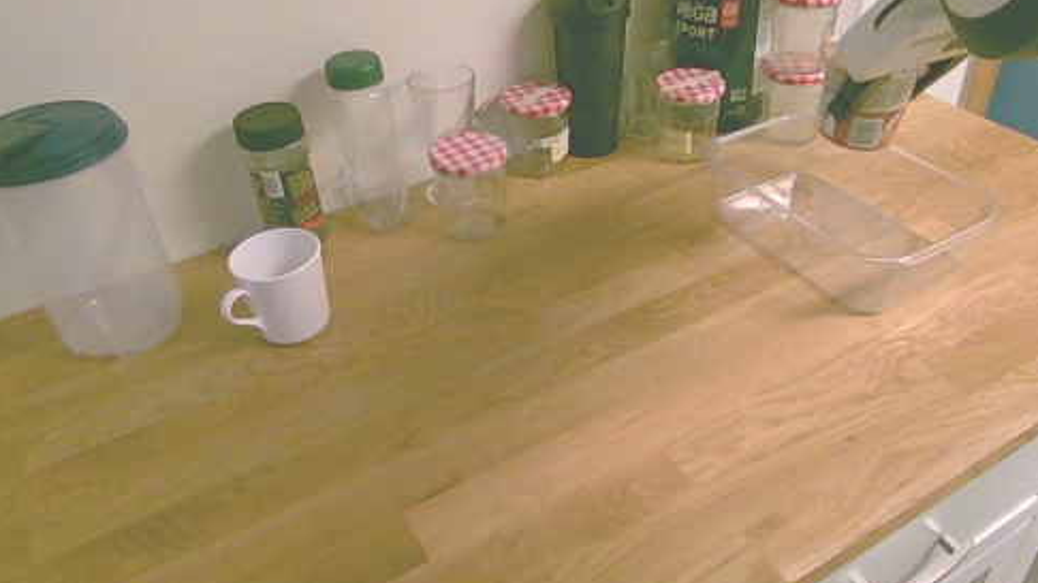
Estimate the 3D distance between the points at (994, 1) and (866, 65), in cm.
17.1
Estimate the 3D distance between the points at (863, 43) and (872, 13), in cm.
2.2
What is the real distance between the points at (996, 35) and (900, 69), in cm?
19.2
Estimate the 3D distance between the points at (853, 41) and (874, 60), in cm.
2.3
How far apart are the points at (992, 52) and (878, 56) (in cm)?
14.3
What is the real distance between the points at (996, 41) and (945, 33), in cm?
17.4
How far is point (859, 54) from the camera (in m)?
0.63
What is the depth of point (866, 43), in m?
0.62
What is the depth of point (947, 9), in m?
0.49
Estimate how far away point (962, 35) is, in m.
0.49
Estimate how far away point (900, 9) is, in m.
0.59
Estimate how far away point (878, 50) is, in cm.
61.4
